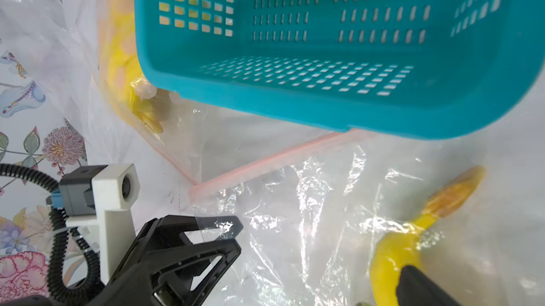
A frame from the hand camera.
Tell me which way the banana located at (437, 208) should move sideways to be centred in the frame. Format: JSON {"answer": "left"}
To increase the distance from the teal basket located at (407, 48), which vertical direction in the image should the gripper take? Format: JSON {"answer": "down"}
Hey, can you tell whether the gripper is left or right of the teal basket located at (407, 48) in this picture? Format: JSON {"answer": "left"}
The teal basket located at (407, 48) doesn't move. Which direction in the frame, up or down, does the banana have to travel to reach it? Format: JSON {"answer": "up"}
